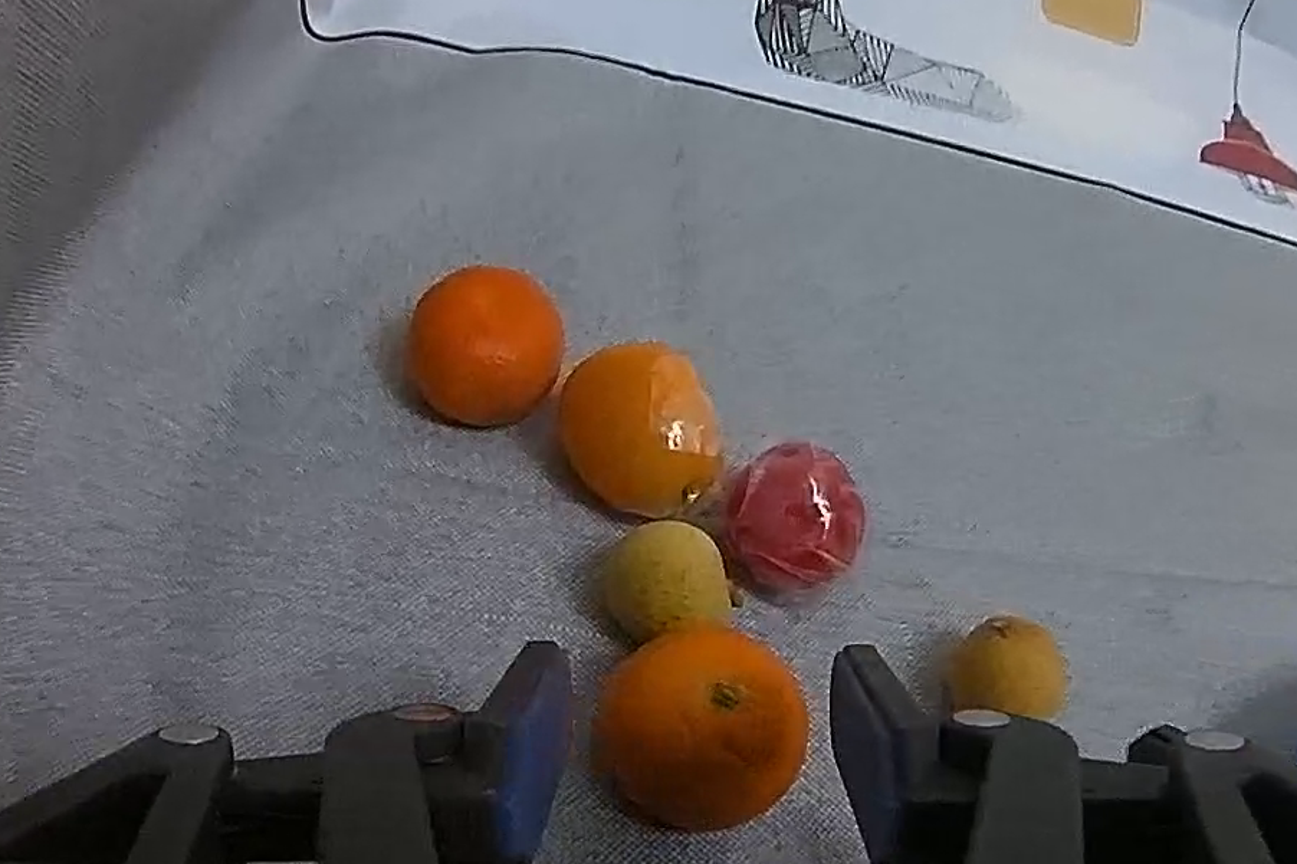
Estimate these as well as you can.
A list of the two items meant to run from right to left was accidentally written left to right. Which item heads that mistaken list, the red fruit at pixel (x=790, y=511) or the small yellow-green fruit at pixel (x=1005, y=666)?
A) the small yellow-green fruit
B) the red fruit
Answer: B)
If a person described the orange at pixel (x=702, y=723) as being to the left of the small yellow-green fruit at pixel (x=1005, y=666) here, did they get it right?
A) yes
B) no
Answer: A)
If the photo were flipped upside down, which of the red fruit at pixel (x=790, y=511) or the small yellow-green fruit at pixel (x=1005, y=666) would end up nearer the top edge?
A) the small yellow-green fruit
B) the red fruit
Answer: A)
